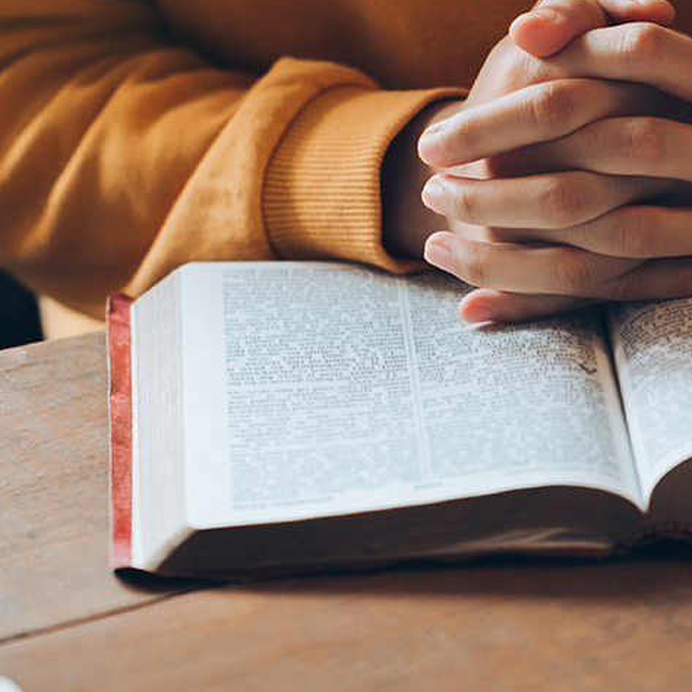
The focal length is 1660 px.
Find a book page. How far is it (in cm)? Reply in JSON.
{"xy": [381, 394], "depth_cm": 47.9}
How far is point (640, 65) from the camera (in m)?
0.51
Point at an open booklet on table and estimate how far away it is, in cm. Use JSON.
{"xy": [641, 404], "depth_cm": 46.9}
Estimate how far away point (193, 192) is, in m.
0.58
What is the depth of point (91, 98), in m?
0.63
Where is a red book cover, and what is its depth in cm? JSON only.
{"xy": [120, 433], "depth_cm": 49.7}
